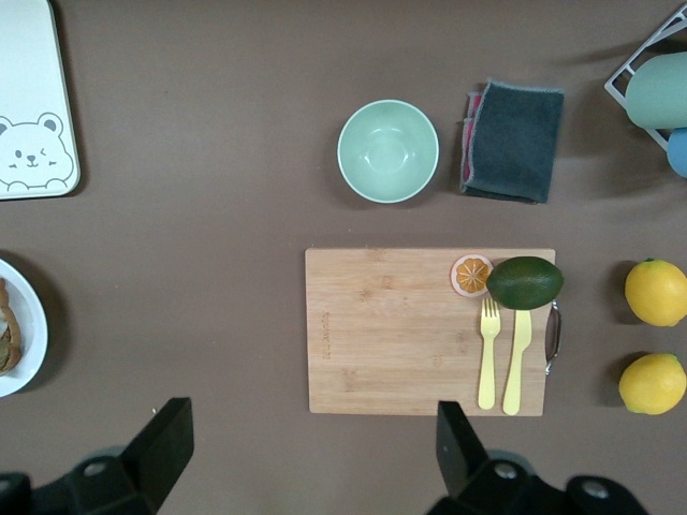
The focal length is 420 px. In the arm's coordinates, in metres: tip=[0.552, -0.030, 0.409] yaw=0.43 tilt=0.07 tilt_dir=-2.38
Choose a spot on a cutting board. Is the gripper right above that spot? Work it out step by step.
Cutting board: pixel (394, 340)
Going straight down, the gripper lands at: (355, 262)
Gap right in the picture ≈ 0.053 m
Gap up in the picture ≈ -0.110 m
Picture right, in the arm's axes = (cos(yaw), sin(yaw)) = (cos(0.43), sin(0.43)) = (0.909, 0.417)
Picture up, in the arm's axes = (-sin(yaw), cos(yaw)) = (-0.417, 0.909)
Move = gap right · picture right + gap up · picture up = 0.053 · (0.909, 0.417) + (-0.110) · (-0.417, 0.909) = (0.094, -0.078) m
New position = tip + move = (0.552, -0.030) + (0.094, -0.078) = (0.646, -0.108) m
Length of the move = √(0.094² + (-0.078)²) = 0.122 m
Lined up (within 0.02 m)? 0.122 ≥ 0.02, so no
